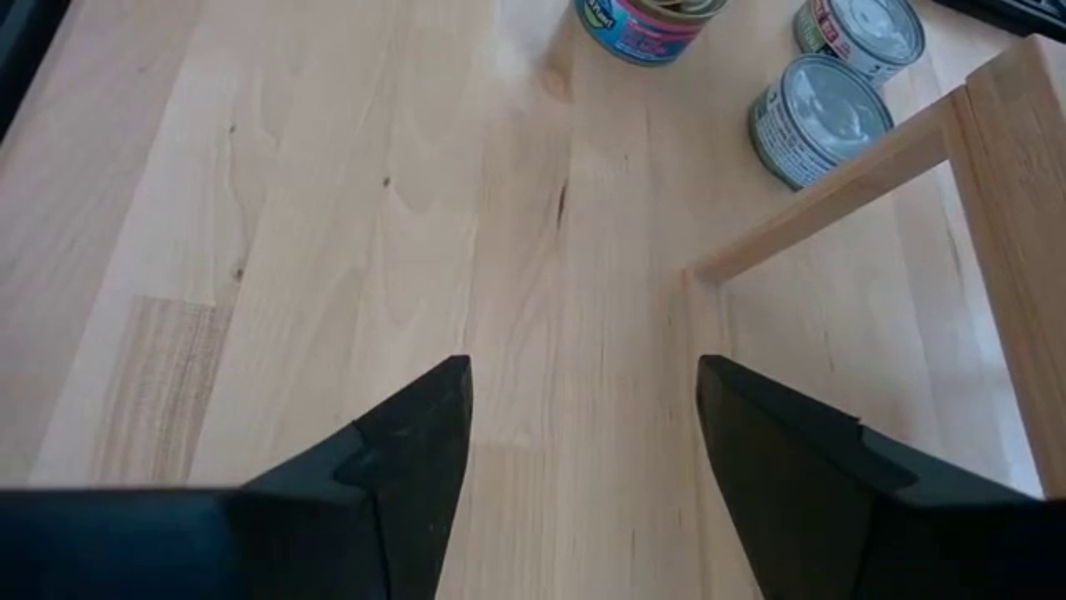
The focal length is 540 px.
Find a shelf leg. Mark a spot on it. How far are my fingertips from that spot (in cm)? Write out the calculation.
Where the fingertips would meet: pixel (583, 393), depth ≈ 10.9 cm
Shelf leg: pixel (826, 199), depth ≈ 20.7 cm
Ahead = object depth - fingertip depth = 20.7 - 10.9 = 9.8 cm
Right of the fingertips ≈ 10.4 cm
Down from the fingertips ≈ -5.8 cm
Total distance = √(ahead² + right² + down²) = √(9.8² + 10.4² + (-5.8)²) = 15.4 cm
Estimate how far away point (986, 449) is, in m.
0.32
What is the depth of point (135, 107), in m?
0.23
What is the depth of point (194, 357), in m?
0.21
